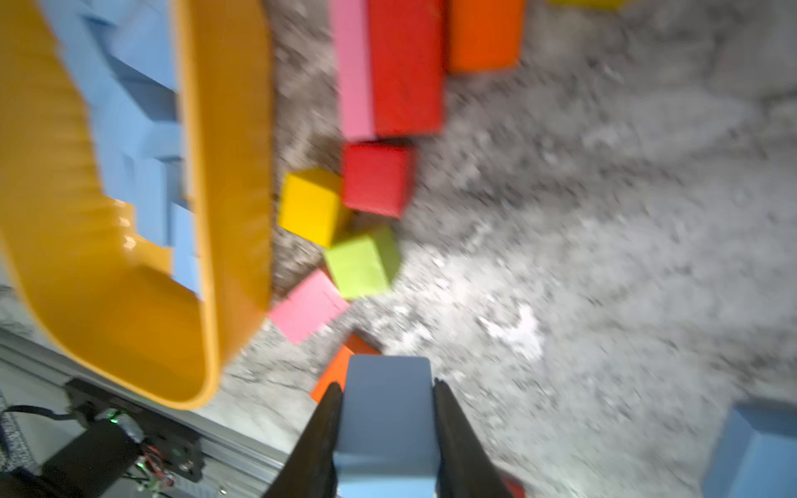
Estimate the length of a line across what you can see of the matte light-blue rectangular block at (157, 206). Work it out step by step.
Physical size ≈ 5.9 cm
Edge pixels: (157, 159), (157, 243)
Apparent size = 243 - 159 = 84 px
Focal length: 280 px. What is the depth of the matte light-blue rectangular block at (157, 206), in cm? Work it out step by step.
Depth = focal length * physical size / apparent size = 280 * 5.9 / 84 = 19.7 cm
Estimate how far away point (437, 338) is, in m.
0.18
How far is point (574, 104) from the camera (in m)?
0.13
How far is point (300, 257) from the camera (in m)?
0.19
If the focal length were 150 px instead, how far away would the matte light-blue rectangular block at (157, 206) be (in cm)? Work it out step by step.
Depth = focal length * physical size / apparent size = 150 * 5.9 / 84 = 10.5 cm
